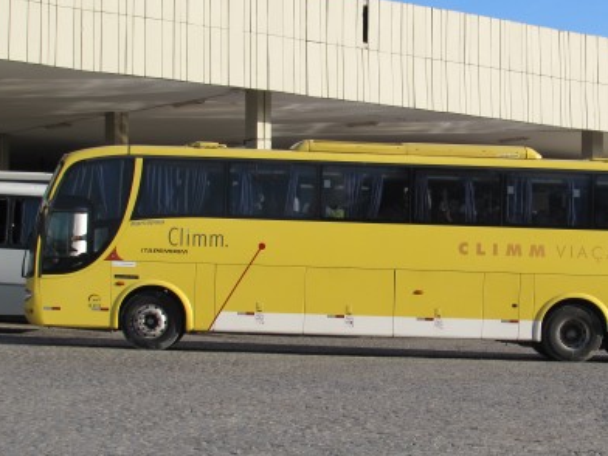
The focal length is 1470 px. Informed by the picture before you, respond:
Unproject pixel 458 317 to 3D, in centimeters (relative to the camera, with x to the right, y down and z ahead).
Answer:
(230, 133, 2177)

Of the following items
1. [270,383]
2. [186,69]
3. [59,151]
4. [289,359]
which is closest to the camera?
[270,383]

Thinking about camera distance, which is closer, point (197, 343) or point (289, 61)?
point (197, 343)

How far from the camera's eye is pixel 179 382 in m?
16.6

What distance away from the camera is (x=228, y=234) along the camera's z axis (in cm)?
2190

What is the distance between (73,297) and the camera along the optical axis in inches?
857

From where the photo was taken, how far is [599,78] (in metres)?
38.2

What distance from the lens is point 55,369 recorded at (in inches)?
709

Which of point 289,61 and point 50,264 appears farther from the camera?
point 289,61

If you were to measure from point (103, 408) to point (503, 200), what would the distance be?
9.99m

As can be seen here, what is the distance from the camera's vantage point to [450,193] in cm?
2201

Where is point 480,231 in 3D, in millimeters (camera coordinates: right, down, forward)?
(2637, 59, 21897)

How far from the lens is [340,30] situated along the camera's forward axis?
32.9 m

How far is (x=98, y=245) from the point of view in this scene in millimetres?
21811

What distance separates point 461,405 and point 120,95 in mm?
20396

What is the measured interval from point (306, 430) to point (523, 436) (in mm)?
1771

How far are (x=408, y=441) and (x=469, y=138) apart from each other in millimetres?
31121

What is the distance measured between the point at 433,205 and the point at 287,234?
2228 millimetres

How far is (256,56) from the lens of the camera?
31645 millimetres

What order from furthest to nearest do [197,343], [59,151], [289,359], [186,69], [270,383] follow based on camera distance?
[59,151], [186,69], [197,343], [289,359], [270,383]

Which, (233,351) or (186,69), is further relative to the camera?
(186,69)

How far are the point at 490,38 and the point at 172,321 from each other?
1652 centimetres

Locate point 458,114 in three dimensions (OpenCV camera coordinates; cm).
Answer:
(373, -276, 3533)
